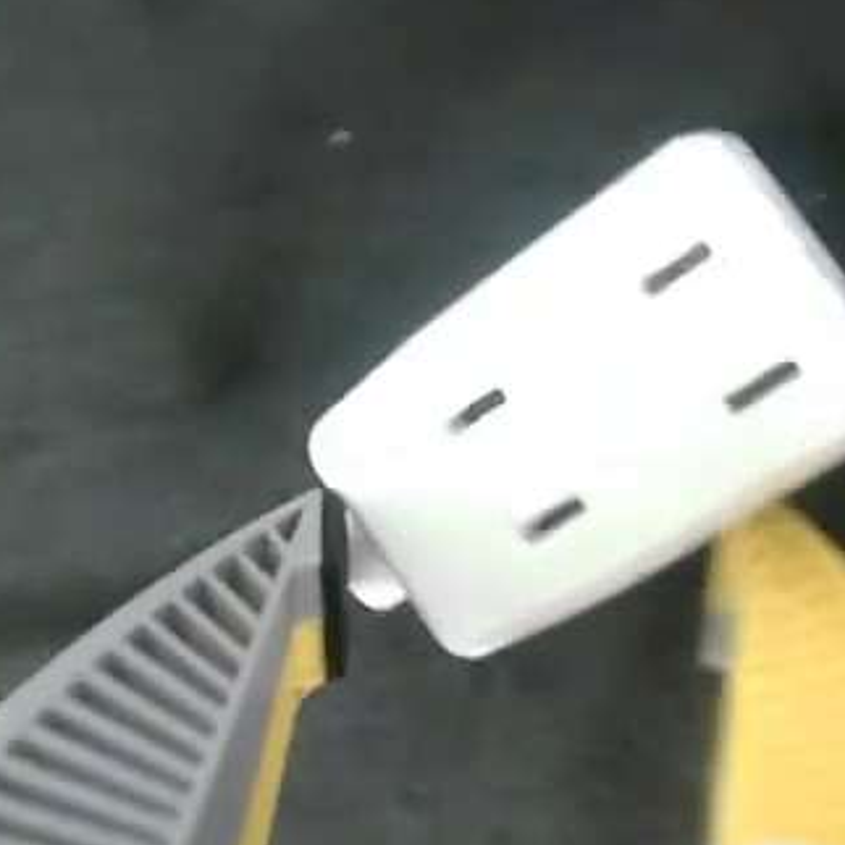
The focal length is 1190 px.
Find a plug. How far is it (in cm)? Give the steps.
Location: (675, 360)
Edges: (389, 568), (825, 253)
Span in the image = √((825 − 389)² + (568 − 253)²) = 538 px
Actual span ≈ 5.0 cm
Distance = focal length × actual span ÷ span in the image = 1190 × 5.0 ÷ 538 = 11.1 cm
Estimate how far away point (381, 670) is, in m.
0.131
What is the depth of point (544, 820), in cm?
12.7
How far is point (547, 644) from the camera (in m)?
0.124
